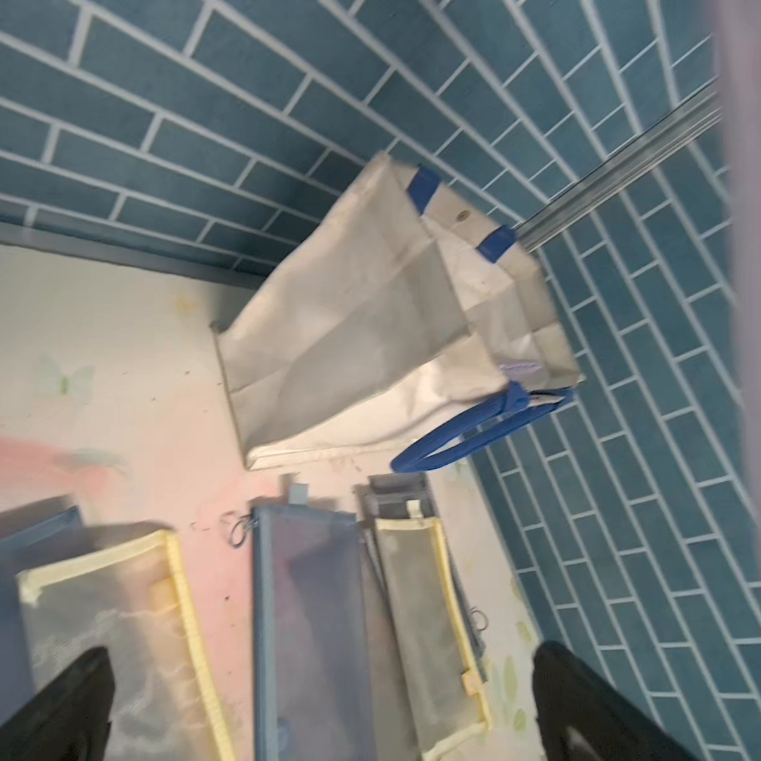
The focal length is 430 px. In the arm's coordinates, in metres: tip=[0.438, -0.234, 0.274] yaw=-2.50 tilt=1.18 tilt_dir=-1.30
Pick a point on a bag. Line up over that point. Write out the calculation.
Bag: at (354, 344)
Going straight down, the gripper lands at: (41, 683)
Error right in the picture ≈ 0.127 m
Error up in the picture ≈ 0.221 m
Picture right, in the arm's axes = (cos(yaw), sin(yaw)) = (cos(-2.50), sin(-2.50)) = (-0.801, -0.598)
Picture up, in the arm's axes = (-sin(yaw), cos(yaw)) = (0.598, -0.801)
Move = error right × picture right + error up × picture up = 0.127 × (-0.801, -0.598) + 0.221 × (0.598, -0.801) = (0.030, -0.253) m
Goal = tip + move = (0.438, -0.234) + (0.030, -0.253) = (0.468, -0.487) m
Distance to move = √(0.030² + (-0.253)²) = 0.255 m
Lined up before moving (within 0.02 m)? 0.255 ≥ 0.02, so no
